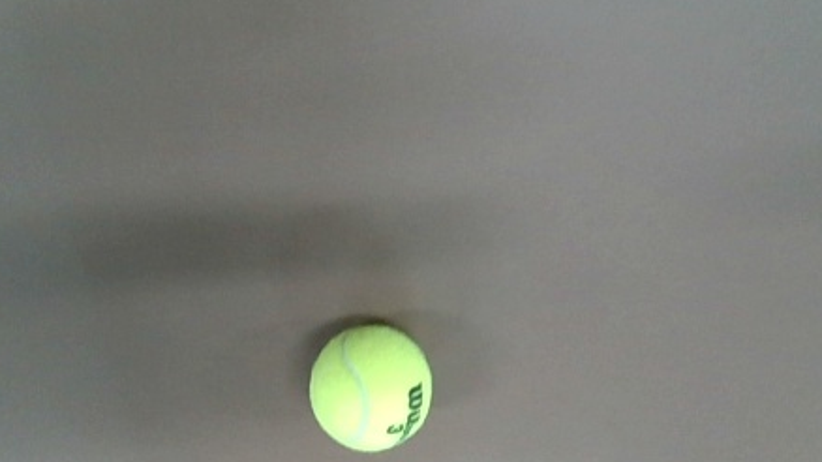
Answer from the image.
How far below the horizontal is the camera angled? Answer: About 67°.
